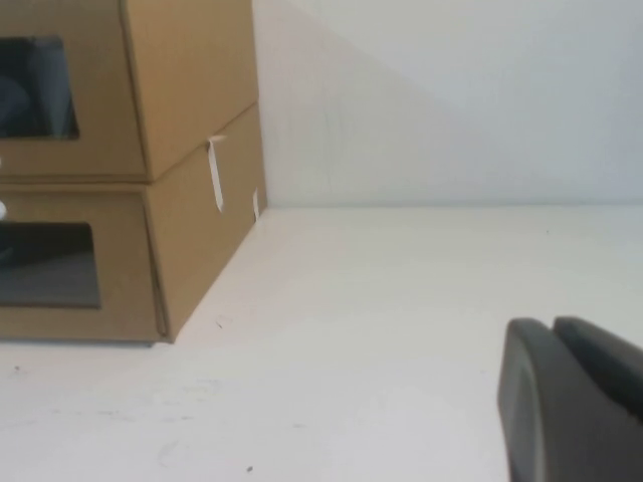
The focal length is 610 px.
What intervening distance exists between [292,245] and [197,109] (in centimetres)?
21.9

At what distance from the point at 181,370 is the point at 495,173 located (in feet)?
1.566

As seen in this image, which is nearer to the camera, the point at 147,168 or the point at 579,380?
the point at 579,380

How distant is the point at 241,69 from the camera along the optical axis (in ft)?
2.200

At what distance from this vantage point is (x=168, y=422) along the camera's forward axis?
1.374 ft

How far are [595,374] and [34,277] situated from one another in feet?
1.635

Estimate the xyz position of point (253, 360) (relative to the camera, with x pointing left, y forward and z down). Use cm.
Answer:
(4.8, 48.3, 9.0)

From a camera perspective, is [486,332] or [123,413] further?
[486,332]

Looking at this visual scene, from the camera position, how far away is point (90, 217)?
474mm

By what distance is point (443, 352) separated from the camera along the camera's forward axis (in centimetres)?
47.8

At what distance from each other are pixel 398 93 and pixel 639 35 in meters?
0.270

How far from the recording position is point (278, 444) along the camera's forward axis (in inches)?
15.40

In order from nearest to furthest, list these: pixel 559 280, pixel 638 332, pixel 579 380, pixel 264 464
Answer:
pixel 579 380 → pixel 264 464 → pixel 638 332 → pixel 559 280

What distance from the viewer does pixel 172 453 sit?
0.390 meters

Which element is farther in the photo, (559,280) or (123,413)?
(559,280)

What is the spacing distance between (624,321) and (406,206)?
1.131ft

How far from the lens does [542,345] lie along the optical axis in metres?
0.100

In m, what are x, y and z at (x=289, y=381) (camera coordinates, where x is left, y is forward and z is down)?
(0.018, 0.455, 0.100)

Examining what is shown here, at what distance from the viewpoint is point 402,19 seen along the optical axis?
0.702 metres

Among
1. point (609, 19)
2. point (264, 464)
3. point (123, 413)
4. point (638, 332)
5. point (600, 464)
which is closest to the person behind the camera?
point (600, 464)

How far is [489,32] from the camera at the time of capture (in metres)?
0.696

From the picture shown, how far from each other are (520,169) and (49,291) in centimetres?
55.4

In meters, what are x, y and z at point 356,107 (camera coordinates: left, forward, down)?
(-0.053, 0.750, -0.173)
